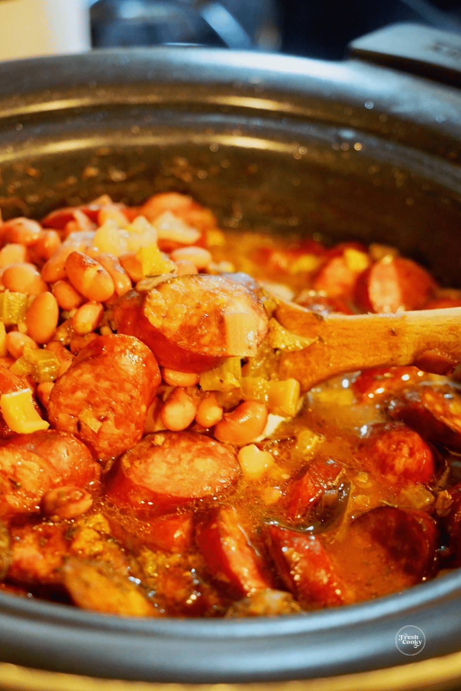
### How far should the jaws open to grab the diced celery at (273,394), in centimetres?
About 1 cm.

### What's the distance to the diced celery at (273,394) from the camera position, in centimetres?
Depth: 25 cm.

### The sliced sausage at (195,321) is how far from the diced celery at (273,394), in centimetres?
I get 3 cm.

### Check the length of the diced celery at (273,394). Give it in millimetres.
16 mm.

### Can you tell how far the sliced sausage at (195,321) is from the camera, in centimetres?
I'd say 23 cm.

